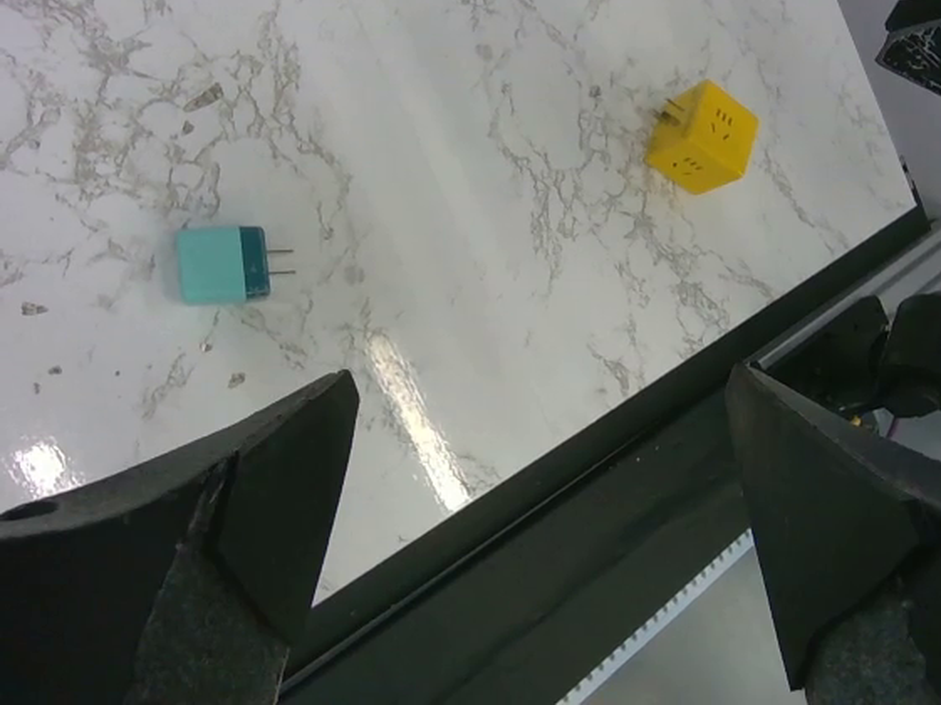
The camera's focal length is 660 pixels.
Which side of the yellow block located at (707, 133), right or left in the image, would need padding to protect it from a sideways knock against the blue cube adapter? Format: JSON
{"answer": "left"}

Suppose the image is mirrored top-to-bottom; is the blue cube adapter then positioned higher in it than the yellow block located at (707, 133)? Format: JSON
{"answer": "yes"}

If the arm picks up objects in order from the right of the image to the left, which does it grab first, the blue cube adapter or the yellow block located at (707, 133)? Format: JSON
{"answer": "the yellow block"}

